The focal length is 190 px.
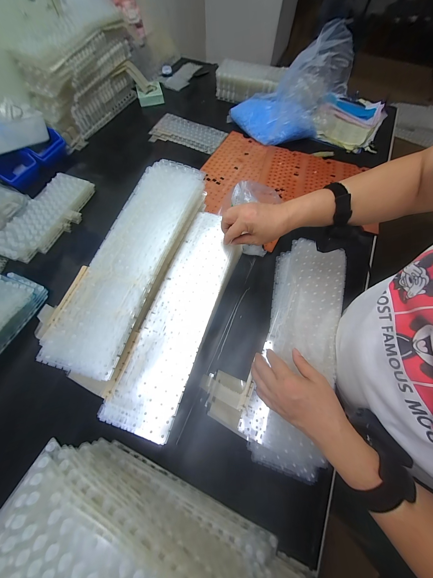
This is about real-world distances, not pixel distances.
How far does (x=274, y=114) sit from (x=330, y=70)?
0.596ft

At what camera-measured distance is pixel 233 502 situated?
1.192 ft

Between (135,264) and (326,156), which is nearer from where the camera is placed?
(135,264)

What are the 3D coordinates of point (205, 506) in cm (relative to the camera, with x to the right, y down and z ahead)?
(-2.0, 39.1, 34.1)

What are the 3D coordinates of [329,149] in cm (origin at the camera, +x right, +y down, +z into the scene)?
(41.0, -50.8, 69.2)

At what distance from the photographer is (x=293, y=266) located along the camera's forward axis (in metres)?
0.431

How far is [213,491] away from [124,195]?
85.6 centimetres

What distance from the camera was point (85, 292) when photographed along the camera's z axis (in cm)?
30.9

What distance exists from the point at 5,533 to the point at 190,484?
0.262 metres

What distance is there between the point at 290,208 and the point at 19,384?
0.671 metres

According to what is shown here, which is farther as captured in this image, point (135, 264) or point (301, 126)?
point (301, 126)

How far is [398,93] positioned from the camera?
4.013 feet

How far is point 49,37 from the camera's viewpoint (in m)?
0.557

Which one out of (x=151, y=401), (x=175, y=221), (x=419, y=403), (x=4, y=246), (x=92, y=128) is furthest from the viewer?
(x=92, y=128)

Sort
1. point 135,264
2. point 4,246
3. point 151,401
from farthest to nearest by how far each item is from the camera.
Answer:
point 4,246 → point 135,264 → point 151,401

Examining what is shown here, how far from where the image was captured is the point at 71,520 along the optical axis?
0.234m

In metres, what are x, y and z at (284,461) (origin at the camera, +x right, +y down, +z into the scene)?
(0.119, 0.302, 0.333)

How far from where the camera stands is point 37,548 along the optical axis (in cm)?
22.5

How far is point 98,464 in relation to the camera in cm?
30.5

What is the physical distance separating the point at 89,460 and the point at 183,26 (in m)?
1.765

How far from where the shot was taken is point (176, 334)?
13.27 inches

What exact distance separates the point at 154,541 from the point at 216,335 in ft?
1.059

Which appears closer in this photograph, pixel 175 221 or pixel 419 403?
pixel 419 403
